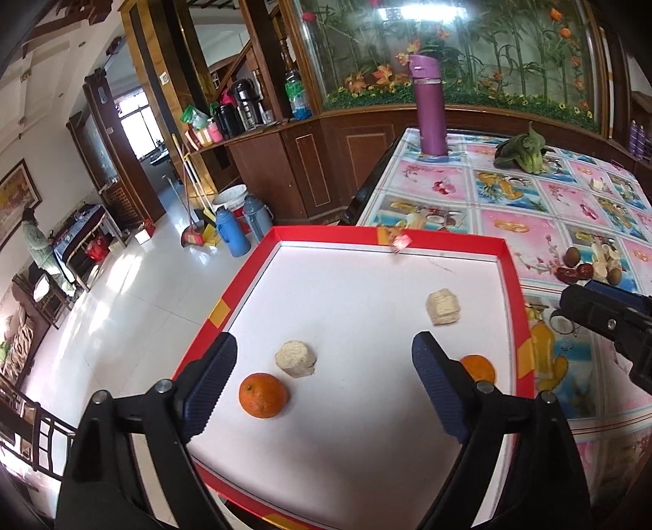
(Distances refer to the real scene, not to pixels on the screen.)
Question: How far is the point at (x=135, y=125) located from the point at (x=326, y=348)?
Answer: 5.16 metres

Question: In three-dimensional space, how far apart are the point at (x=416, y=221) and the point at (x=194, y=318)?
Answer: 1.40 metres

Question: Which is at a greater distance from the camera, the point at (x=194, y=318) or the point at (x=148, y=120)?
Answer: the point at (x=148, y=120)

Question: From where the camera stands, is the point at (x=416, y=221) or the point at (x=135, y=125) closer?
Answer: the point at (x=416, y=221)

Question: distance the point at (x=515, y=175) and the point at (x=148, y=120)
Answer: 5.33 metres

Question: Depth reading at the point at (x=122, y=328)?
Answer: 1.41 metres

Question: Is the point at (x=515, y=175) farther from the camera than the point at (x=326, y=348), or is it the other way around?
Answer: the point at (x=515, y=175)

